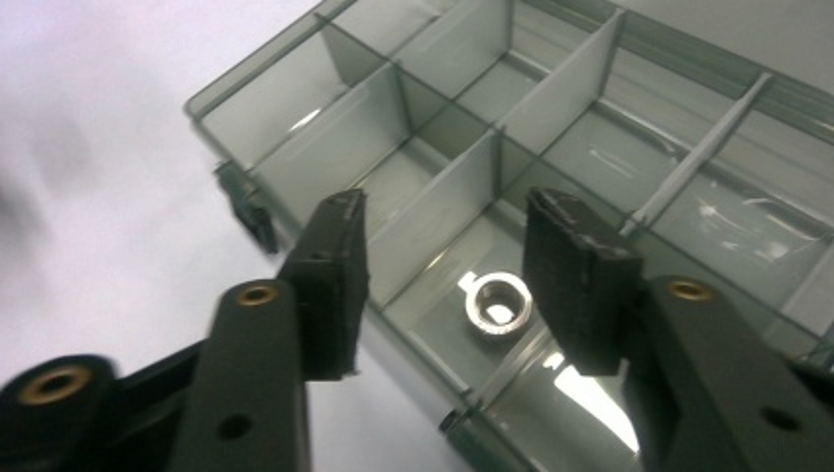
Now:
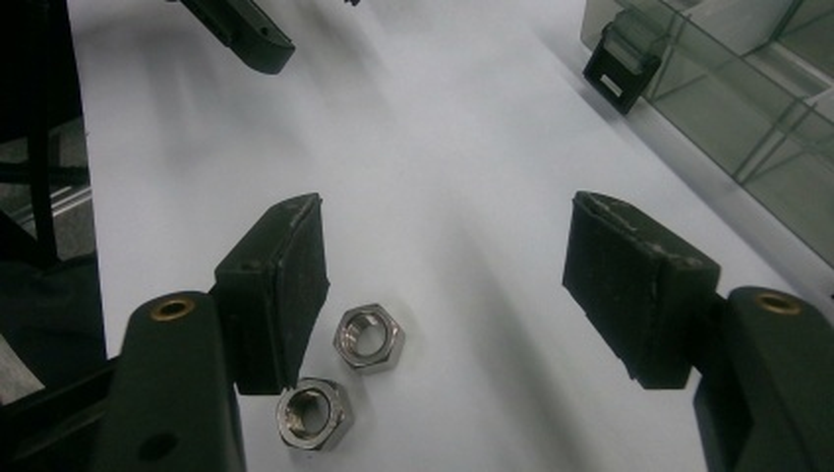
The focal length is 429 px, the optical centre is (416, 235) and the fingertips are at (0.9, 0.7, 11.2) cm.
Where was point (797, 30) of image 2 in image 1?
[426, 124]
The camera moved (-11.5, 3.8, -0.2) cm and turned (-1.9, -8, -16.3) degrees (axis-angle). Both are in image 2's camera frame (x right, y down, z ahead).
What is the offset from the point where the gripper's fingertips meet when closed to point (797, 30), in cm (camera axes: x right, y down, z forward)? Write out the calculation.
Same point in image 1: (426, 124)
Lens distortion: small
Corrected for the turn = (426, 124) rotated by (1.9, 8, 16.3) degrees = (520, 123)
Shift in x = 520 - 797 = -277 px
Pixels from centre = 520 - 416 = 104 px
Depth = (focal length · move right - pixels from centre · move ahead) / shift = (429 · (-11.5) - 104 · (-0.2)) / (-277) = (-4933.5 - (-20.8)) / (-277) = -4912.7 / (-277) = 17.7 cm
Right of the camera = (x - centre x) · depth / focal length = (797 - 416) · 17.7 / 429 = 15.7 cm
Down from the camera = (y - centre y) · depth / focal length = (30 - 235) · 17.7 / 429 = -8.5 cm
From the fingertips = (right, down, depth) - fingertips = (15.7, -8.5, 17.7) - (0.9, 0.7, 11.2) = (14.8, -9.2, 6.5) cm
Between the fingers? no
